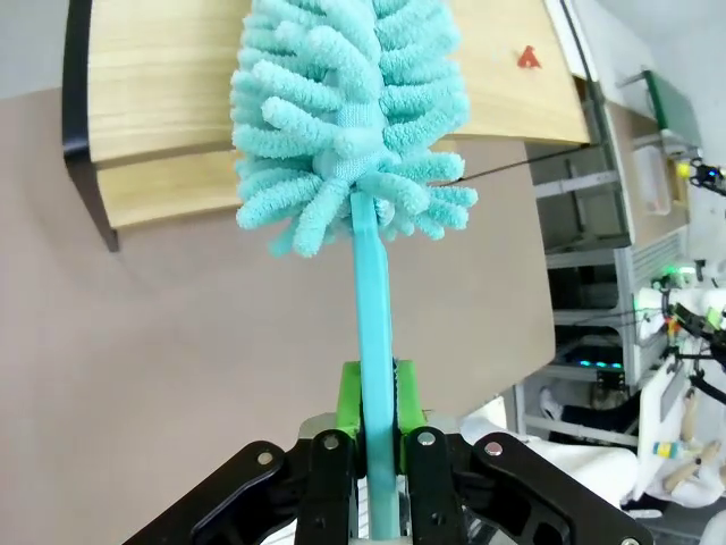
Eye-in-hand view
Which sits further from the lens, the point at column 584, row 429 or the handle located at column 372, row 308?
The point at column 584, row 429
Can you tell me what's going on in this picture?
A robot gripper with black arms and green fingertips is holding a fluffy teal duster by its handle, with a light wooden surface behind it and a cluttered workspace off to the right.
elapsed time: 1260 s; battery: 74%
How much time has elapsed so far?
The elapsed time is 1260 s.
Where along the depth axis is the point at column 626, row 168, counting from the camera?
1.53 metres
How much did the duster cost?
I can't tell from the photo.
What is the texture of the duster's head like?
It is covered in soft, fuzzy, finger-like strands.
